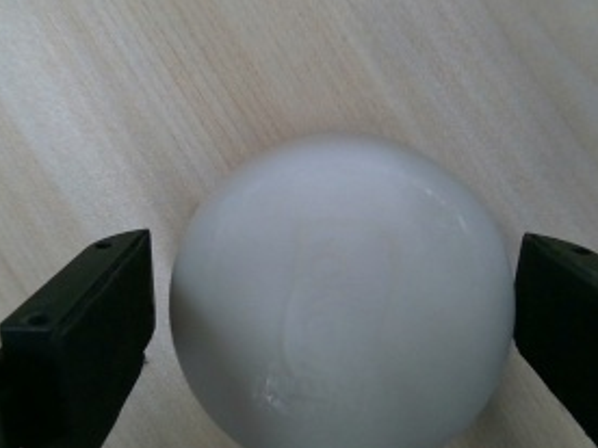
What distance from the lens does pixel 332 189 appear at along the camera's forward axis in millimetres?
85

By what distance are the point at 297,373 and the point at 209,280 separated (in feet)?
0.079

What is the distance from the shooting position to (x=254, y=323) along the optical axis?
0.087 m

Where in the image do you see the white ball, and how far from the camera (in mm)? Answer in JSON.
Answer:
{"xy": [345, 308], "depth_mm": 87}

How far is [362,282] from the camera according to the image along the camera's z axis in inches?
3.39

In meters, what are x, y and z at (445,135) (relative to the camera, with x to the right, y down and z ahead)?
(0.036, -0.022, 0.116)

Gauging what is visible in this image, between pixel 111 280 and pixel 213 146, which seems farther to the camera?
pixel 213 146

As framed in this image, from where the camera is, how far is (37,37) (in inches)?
4.42

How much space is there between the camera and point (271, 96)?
114 millimetres

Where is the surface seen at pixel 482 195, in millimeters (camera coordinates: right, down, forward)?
(45, -7, 118)

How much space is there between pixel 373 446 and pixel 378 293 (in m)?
0.030

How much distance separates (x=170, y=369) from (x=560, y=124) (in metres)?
0.116

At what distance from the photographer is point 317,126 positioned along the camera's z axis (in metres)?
0.115

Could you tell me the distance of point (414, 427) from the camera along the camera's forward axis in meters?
0.089

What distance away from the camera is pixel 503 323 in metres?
0.077

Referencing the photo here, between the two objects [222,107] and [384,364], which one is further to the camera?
[222,107]

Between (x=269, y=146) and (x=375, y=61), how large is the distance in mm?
33
